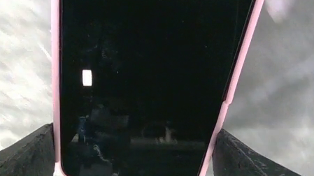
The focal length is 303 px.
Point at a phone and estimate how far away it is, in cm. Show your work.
Pixel: (148, 54)
Endpoints: (52, 61), (243, 61)
Apparent span = 243 - 52 = 191 px
Physical span ≈ 7.6 cm
Distance from the camera = focal length * physical span / apparent span = 303 * 7.6 / 191 = 12.1 cm
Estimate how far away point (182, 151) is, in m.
0.138
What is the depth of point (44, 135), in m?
0.125
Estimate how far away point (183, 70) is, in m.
0.119
